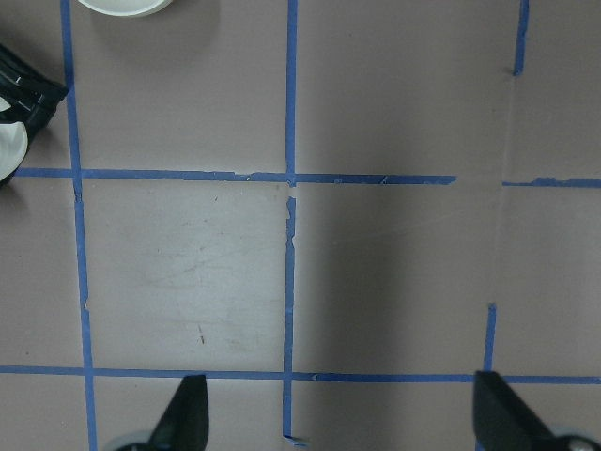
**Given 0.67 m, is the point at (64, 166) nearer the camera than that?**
Yep.

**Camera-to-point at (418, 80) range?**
0.472 m.

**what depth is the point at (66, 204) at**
0.499 m.

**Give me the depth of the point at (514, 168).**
0.489 m.

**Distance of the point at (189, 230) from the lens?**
0.506 m.

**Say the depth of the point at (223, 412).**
0.552 m.

